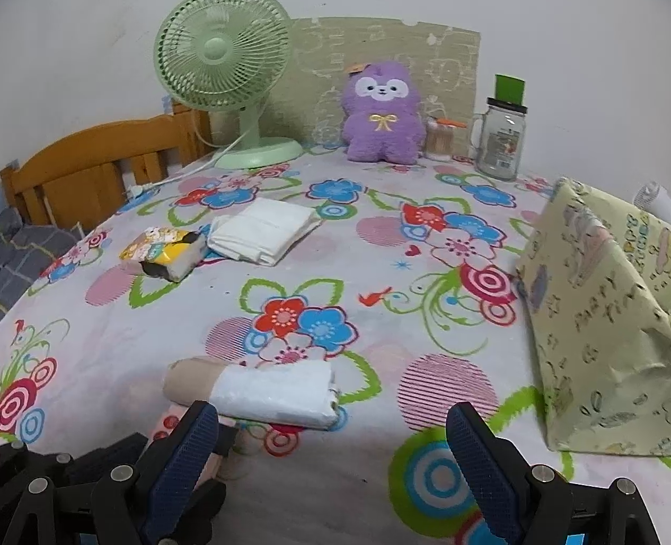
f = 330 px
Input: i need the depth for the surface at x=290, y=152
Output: 558 millimetres.
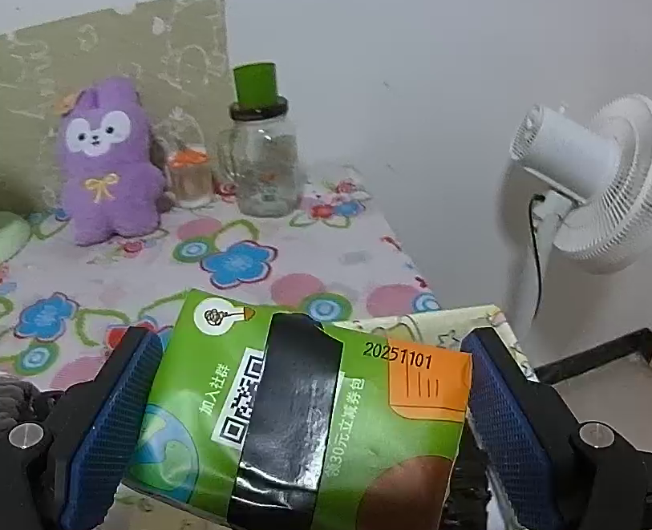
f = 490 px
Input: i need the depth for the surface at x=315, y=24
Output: 646 millimetres.
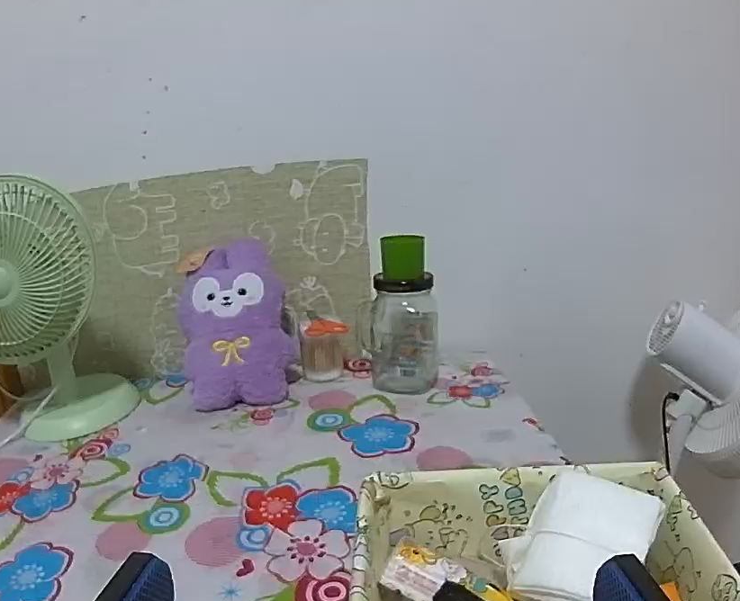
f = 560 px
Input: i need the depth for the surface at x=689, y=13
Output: 727 millimetres.
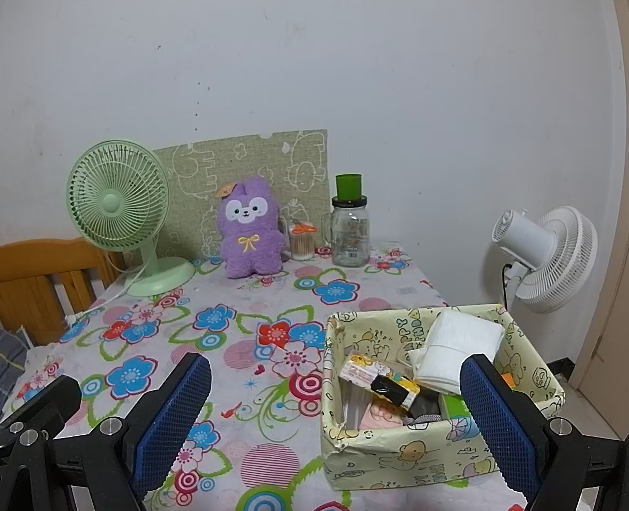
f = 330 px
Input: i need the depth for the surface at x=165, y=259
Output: 748 millimetres.
